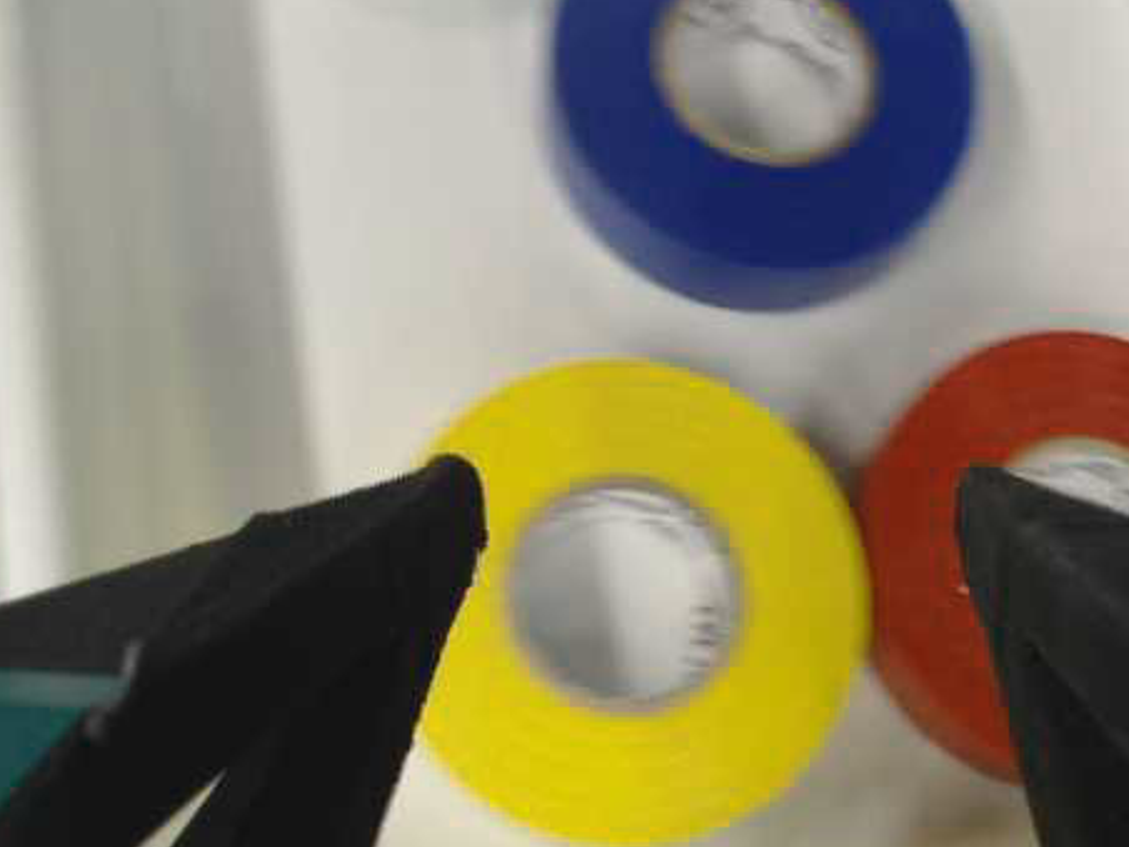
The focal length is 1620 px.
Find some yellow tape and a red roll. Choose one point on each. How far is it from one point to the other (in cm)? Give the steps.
Yellow tape: pixel (595, 775), depth ≈ 23.6 cm
Red roll: pixel (1082, 408), depth ≈ 26.7 cm
Difference across the image ≈ 9.4 cm
Depth difference = 26.7 − 23.6 = 3.1 cm
Total distance = √(difference across the image² + depth difference²) = √(9.4² + 3.1²) = 9.9 cm
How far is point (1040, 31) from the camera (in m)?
0.310
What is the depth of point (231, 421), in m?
0.262
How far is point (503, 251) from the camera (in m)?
0.279
